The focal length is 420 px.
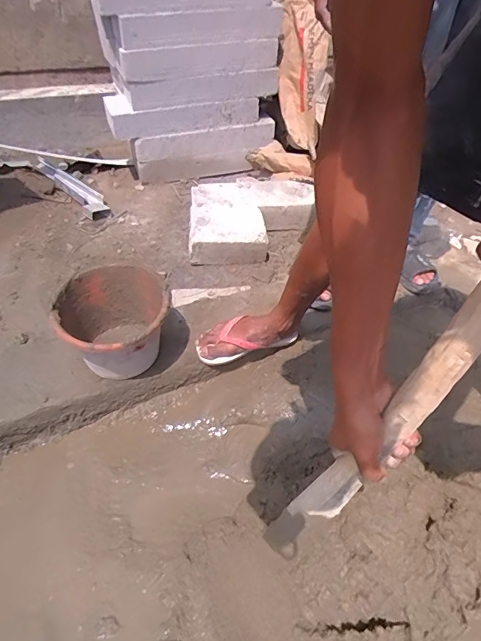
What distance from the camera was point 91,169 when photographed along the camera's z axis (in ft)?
5.78

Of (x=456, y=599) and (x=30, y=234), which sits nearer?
(x=456, y=599)

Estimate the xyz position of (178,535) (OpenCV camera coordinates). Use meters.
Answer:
(-0.112, 0.388, 0.765)

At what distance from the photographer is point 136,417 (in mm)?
927

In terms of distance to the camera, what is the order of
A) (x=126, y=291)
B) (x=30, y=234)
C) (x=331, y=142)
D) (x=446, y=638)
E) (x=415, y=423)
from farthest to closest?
(x=30, y=234), (x=126, y=291), (x=446, y=638), (x=415, y=423), (x=331, y=142)

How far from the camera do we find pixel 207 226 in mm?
1313

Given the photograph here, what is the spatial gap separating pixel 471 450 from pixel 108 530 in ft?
2.21

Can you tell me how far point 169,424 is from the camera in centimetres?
92.5

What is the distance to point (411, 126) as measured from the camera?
0.33 metres

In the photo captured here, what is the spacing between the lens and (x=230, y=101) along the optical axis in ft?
5.35

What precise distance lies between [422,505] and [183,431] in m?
0.49

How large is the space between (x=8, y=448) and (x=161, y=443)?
30.1cm

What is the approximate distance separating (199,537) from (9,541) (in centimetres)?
33.7

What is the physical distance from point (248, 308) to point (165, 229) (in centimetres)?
58.5

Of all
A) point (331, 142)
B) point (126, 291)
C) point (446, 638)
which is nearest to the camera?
point (331, 142)

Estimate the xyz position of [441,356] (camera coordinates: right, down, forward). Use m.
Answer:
(0.183, 0.033, 0.387)

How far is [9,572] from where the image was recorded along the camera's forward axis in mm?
719

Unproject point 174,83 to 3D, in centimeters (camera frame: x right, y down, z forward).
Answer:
(-23.9, -85.4, 152.7)

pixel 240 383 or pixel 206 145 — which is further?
pixel 206 145

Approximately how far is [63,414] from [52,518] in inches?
7.56

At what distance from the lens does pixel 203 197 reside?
1462 millimetres

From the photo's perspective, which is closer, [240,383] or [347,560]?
[347,560]

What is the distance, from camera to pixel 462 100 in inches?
18.47
